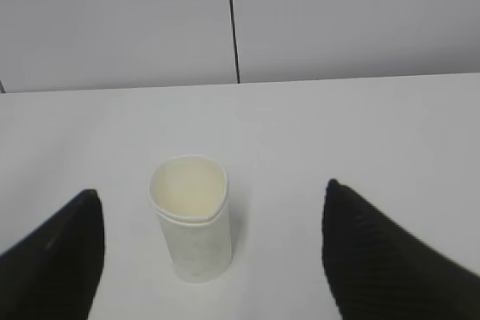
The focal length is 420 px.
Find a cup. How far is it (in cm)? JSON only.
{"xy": [189, 185], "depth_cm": 37.3}
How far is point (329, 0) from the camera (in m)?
0.59
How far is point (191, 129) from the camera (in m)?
0.56
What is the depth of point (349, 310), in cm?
10.3
